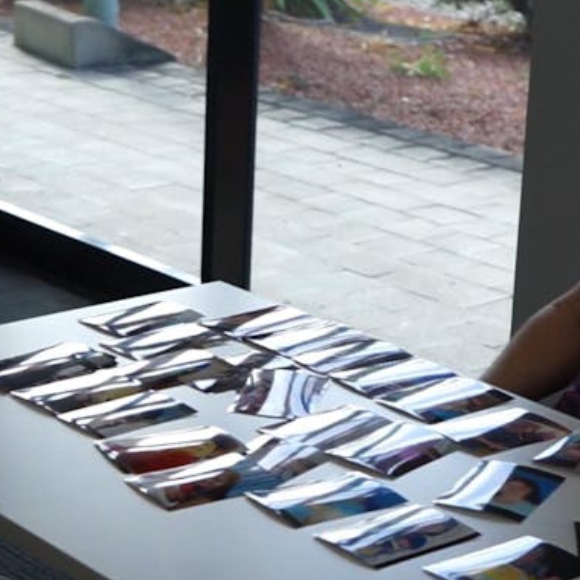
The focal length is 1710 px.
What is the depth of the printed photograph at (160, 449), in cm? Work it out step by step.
Edges: (105, 458), (239, 440)
True size: about 17.6 cm
Size in the image = sqrt((239 - 105)^2 + (458 - 440)^2) = 135 px
Distance from the camera = focal length * true size / size in the image = 1710 * 17.6 / 135 = 222.9 cm
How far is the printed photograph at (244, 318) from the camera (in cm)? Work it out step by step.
Edges: (201, 324), (280, 307)
True size: about 13.1 cm
Size in the image = sqrt((280 - 201)^2 + (324 - 307)^2) = 81 px
Distance from the camera = focal length * true size / size in the image = 1710 * 13.1 / 81 = 276.6 cm
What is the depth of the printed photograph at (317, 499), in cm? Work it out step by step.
Edges: (248, 496), (407, 501)
True size: about 19.2 cm
Size in the image = sqrt((407 - 248)^2 + (501 - 496)^2) = 159 px
Distance from the camera = focal length * true size / size in the image = 1710 * 19.2 / 159 = 206.5 cm
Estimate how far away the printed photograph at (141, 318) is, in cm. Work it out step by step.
Edges: (80, 322), (202, 315)
True size: about 19.7 cm
Size in the image = sqrt((202 - 80)^2 + (322 - 315)^2) = 122 px
Distance from the camera = focal length * true size / size in the image = 1710 * 19.7 / 122 = 276.1 cm
